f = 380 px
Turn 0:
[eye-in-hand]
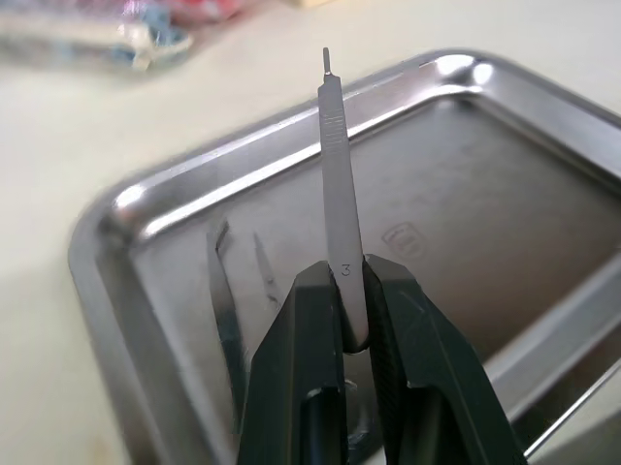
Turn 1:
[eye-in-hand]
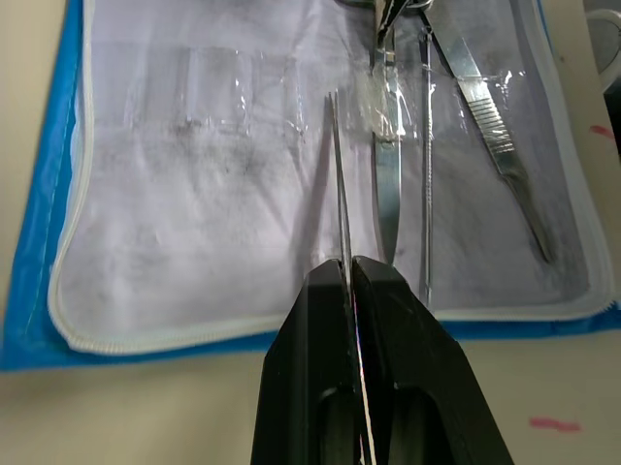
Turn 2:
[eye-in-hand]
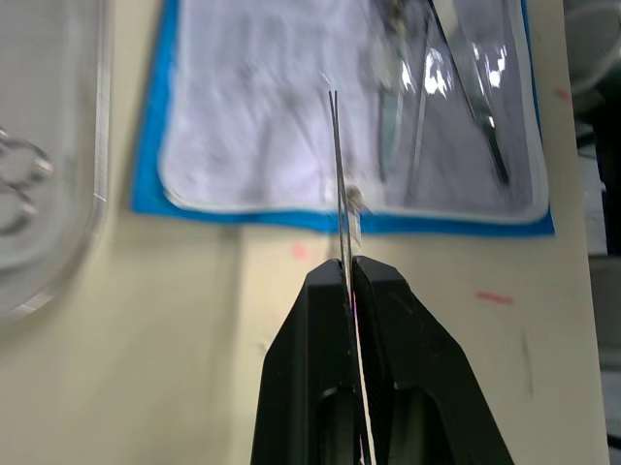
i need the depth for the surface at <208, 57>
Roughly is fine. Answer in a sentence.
The surface at <208, 57> appears at a camera distance of 18cm.
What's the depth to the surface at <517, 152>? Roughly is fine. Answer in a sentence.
The range from the camera to the surface at <517, 152> is 18cm.
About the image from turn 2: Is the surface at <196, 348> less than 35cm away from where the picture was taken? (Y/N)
Y
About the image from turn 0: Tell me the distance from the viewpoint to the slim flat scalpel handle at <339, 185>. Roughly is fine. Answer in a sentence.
The slim flat scalpel handle at <339, 185> has a depth from the camera of 11cm.
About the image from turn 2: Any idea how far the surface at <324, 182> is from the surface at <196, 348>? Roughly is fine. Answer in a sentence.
The Euclidean distance from the surface at <324, 182> to the surface at <196, 348> measures 9cm.
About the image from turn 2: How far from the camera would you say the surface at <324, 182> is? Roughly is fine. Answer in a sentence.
In camera coordinates, the surface at <324, 182> has a depth of 17cm.
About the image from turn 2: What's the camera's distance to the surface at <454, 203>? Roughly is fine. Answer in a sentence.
The range from the camera to the surface at <454, 203> is 17cm.
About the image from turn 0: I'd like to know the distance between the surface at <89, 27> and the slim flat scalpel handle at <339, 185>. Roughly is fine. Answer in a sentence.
The distance separating the surface at <89, 27> and the slim flat scalpel handle at <339, 185> is roughly 29cm.
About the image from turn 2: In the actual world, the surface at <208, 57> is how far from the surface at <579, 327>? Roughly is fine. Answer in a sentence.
A string stretched from the surface at <208, 57> to the surface at <579, 327> would measure 21cm.
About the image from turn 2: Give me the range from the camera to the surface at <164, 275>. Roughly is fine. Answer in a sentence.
Relative to the camera, the surface at <164, 275> sits at a depth of 16cm.
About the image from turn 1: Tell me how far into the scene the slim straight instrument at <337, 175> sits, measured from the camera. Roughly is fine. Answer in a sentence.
The camera sees the slim straight instrument at <337, 175> at a depth of 13cm.
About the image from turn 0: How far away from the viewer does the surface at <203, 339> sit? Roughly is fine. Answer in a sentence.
From the lens, the surface at <203, 339> is about 17cm away.
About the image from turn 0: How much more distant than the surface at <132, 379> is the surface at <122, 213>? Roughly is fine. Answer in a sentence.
Relative to the camera, the surface at <122, 213> is deeper than the surface at <132, 379> by 5cm.
